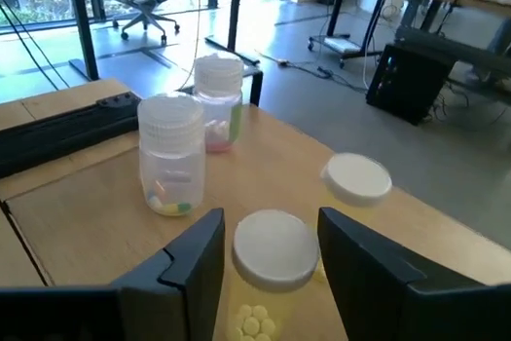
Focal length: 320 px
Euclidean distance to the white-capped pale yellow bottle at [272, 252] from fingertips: 2 cm
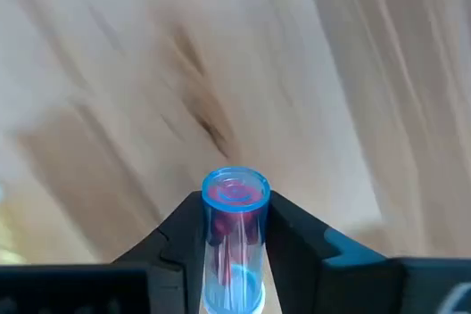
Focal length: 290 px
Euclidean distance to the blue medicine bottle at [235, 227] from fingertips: 2 cm
